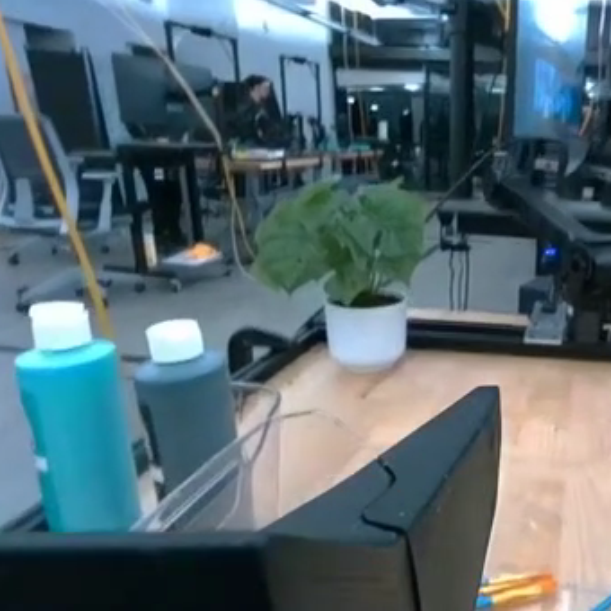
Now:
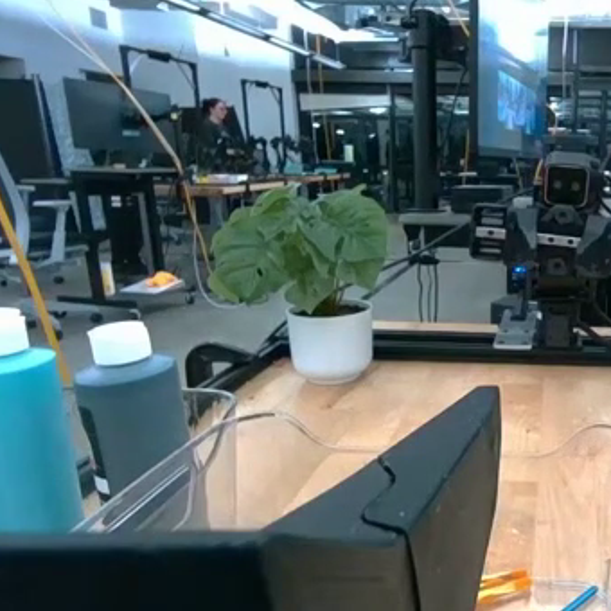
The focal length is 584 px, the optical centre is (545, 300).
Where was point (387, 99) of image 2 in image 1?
[422, 77]
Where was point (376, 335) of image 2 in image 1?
[410, 324]
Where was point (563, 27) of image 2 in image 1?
[601, 6]
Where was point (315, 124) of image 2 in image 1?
[350, 100]
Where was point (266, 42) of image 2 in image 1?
[305, 18]
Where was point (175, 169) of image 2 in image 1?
[215, 144]
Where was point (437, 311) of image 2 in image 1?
[467, 298]
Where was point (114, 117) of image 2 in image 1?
[158, 92]
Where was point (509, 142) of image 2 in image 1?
[544, 123]
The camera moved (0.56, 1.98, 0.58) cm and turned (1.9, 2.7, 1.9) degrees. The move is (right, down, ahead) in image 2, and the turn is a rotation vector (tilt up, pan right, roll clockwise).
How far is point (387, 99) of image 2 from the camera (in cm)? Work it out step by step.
Same point in image 1: (422, 77)
Lens distortion: small
Without the rotation = (422, 77) rotated by (-1.9, -2.7, -1.9) degrees = (388, 101)
Parallax in y = 101 - 99 = 2 px, too small to triangulate
Depth ~ 499.7 cm
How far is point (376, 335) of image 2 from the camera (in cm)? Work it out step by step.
Same point in image 1: (410, 324)
Lens distortion: small
Without the rotation = (410, 324) rotated by (-1.9, -2.7, -1.9) degrees = (382, 349)
Parallax in y = 349 - 335 = 14 px
Pixels from centre = 349 - 300 = 49 px
Depth = (focal length * move down - pixels from centre * move ahead) / parallax = (584 * 1.98 - 49 * 0.58) / 14 = (1156.32 - 28.42) / 14 = 1127.9 / 14 = 80.6 cm
